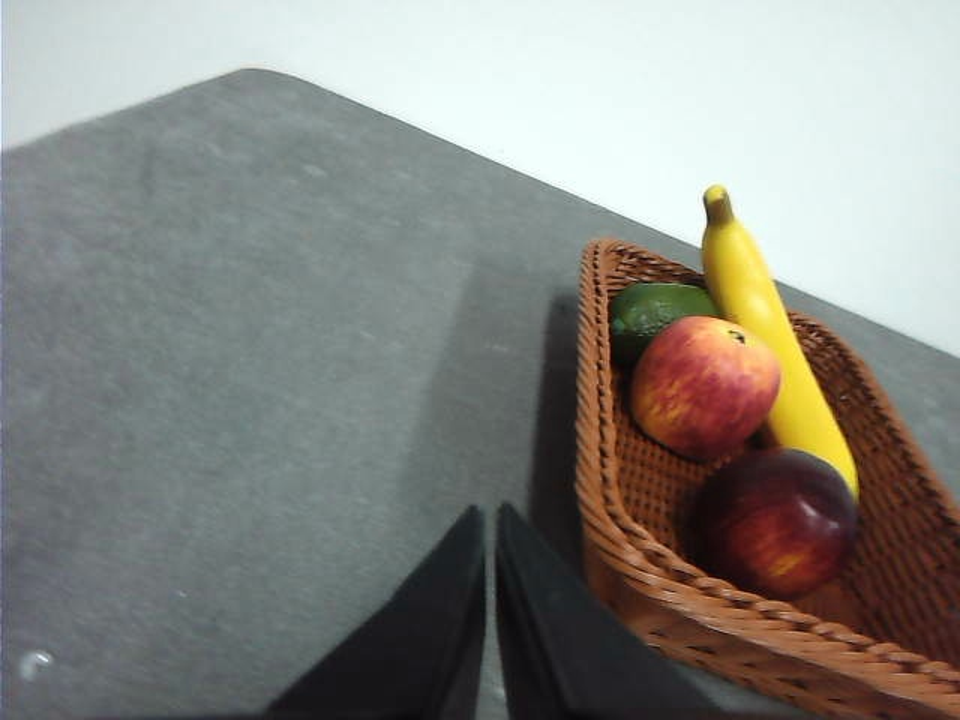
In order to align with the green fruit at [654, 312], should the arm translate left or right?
right
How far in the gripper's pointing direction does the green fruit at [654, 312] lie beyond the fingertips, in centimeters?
about 27 centimeters
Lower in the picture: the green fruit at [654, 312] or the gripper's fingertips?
the gripper's fingertips
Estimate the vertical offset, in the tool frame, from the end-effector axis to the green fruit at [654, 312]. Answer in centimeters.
down: 4 centimeters
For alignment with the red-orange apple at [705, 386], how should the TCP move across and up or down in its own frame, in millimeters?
right: 103 millimeters, down: 56 millimeters
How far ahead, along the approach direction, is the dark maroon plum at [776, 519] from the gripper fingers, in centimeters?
about 12 centimeters
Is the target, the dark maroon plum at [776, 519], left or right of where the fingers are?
right
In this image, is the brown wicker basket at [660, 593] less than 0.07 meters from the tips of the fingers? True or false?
false
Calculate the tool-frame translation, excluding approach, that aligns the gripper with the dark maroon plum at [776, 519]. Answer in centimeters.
right: 11 centimeters, down: 8 centimeters
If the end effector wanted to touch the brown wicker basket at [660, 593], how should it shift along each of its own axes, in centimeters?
right: 5 centimeters, down: 7 centimeters, forward: 7 centimeters
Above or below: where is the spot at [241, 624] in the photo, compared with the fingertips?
below
